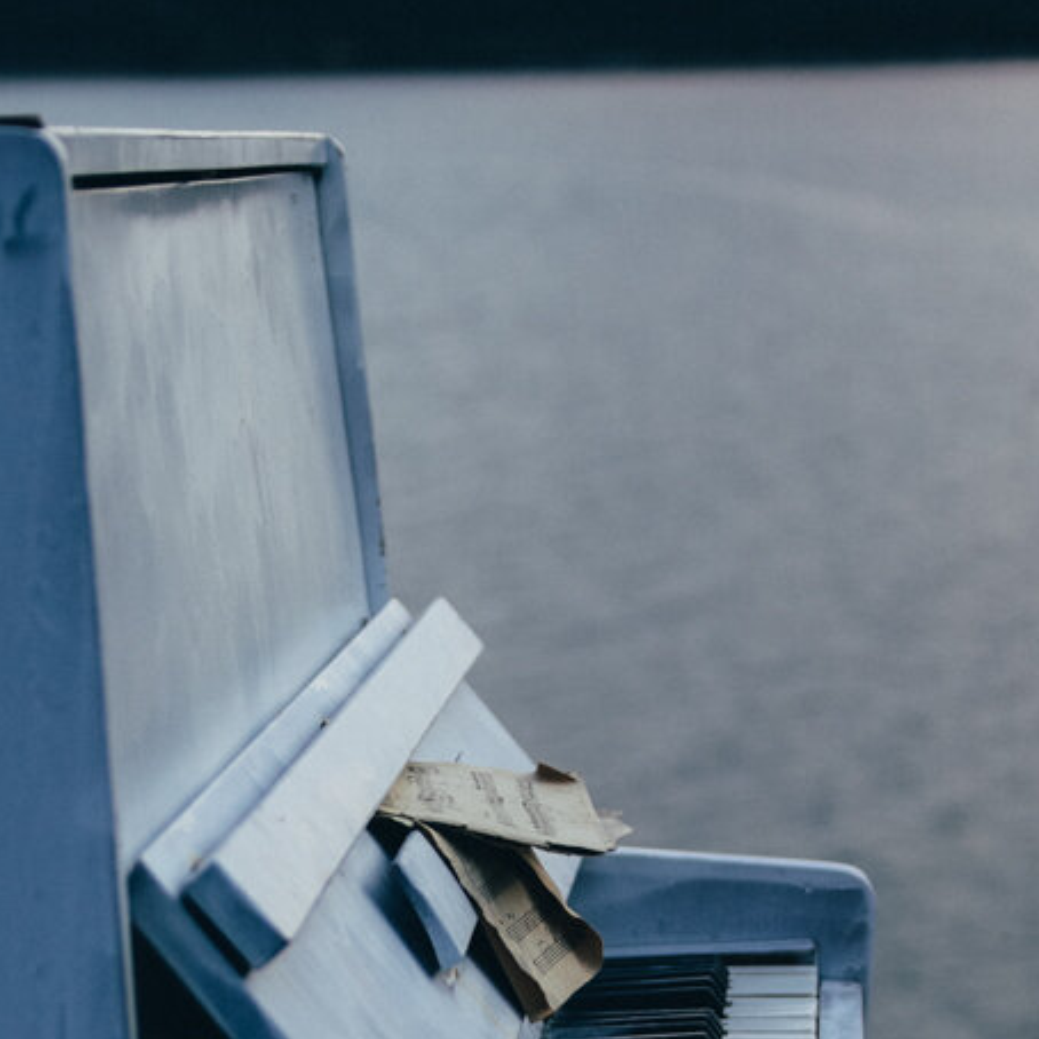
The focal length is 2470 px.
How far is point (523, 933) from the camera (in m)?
3.58
